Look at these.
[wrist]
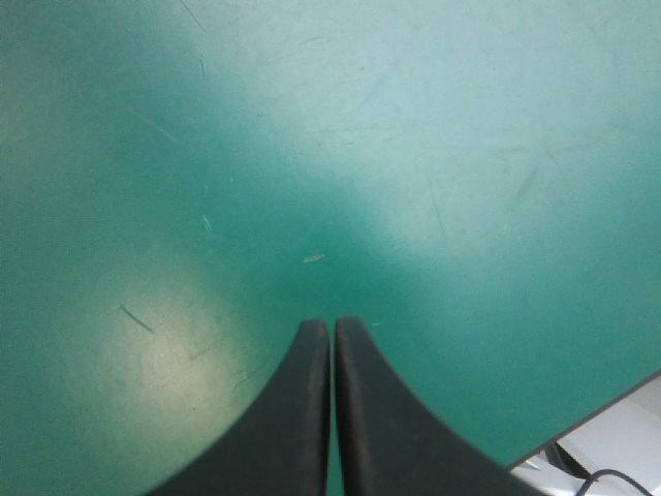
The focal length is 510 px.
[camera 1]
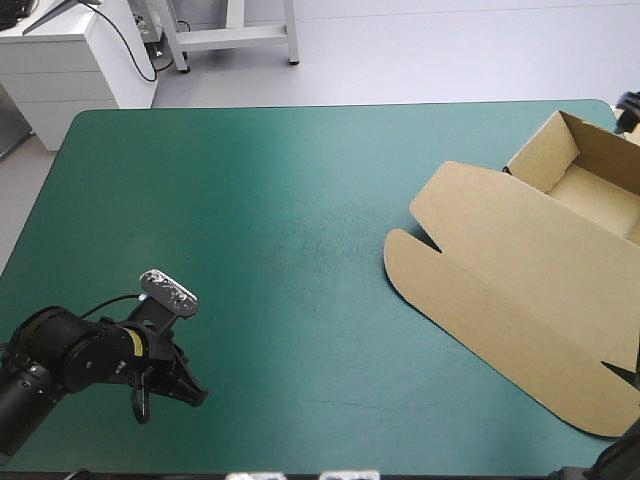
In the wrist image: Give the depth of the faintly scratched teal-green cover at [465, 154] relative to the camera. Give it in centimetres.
22.5 cm.
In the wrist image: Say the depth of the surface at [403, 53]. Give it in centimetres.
22.4 cm.
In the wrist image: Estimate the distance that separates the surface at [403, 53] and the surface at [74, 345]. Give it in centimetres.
20.0 cm.
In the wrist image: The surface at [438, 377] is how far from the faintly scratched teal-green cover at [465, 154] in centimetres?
10.1 cm.
